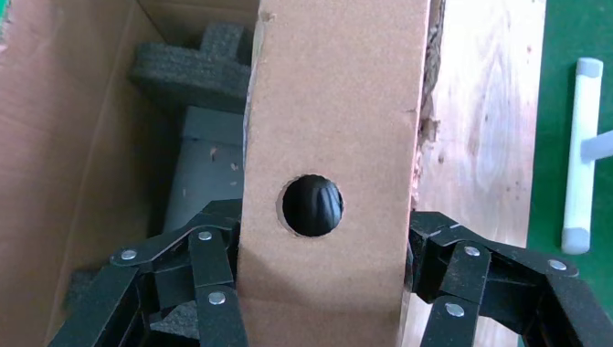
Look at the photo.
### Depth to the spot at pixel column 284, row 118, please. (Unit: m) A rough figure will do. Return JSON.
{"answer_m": 0.12}

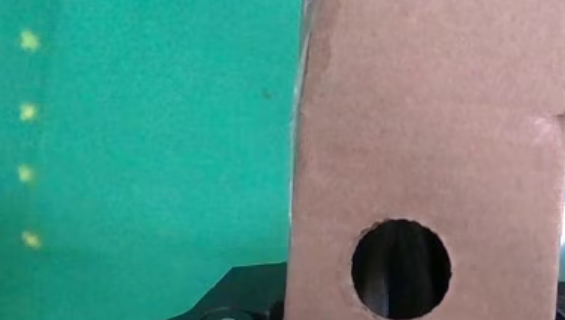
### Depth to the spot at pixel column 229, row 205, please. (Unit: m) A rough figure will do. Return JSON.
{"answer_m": 0.55}

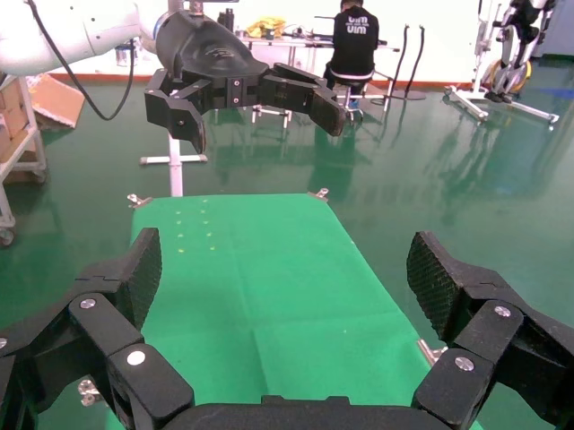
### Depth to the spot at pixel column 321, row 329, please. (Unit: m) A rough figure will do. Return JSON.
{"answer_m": 0.78}

